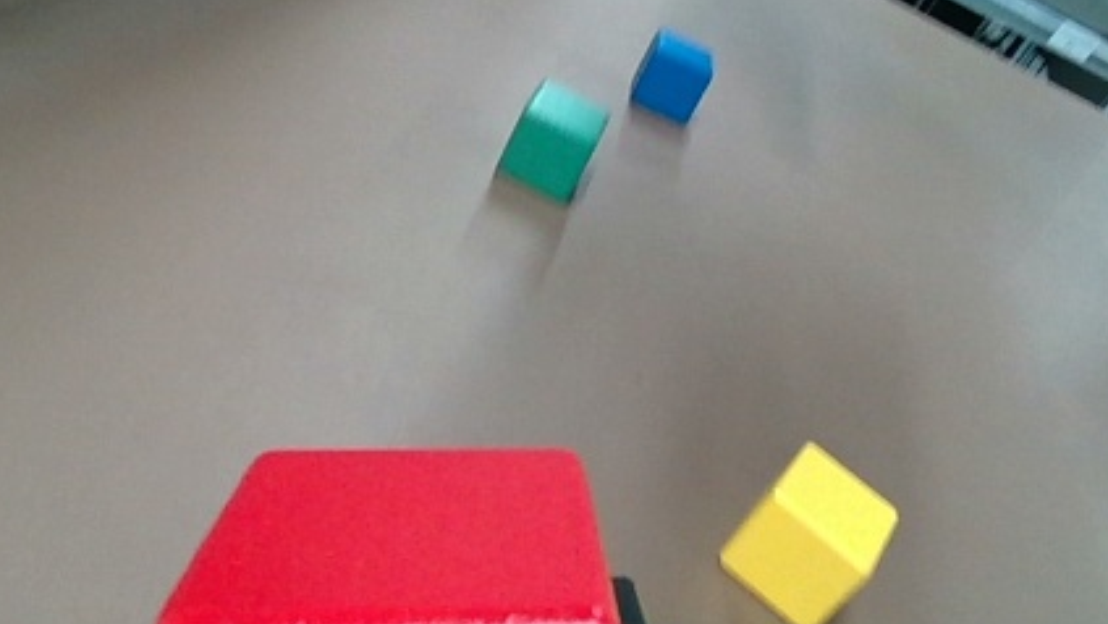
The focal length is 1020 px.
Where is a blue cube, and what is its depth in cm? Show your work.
Location: (677, 66)
Edge pixels: (655, 113), (690, 43)
Span in pixels = √((690 − 655)² + (113 − 43)²) = 78 px
Real span ≈ 6.1 cm
Depth = focal length × real span / span in pixels = 1020 × 6.1 / 78 = 79.8 cm
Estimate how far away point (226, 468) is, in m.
0.390
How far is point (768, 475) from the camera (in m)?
0.510
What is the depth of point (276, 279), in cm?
48.6
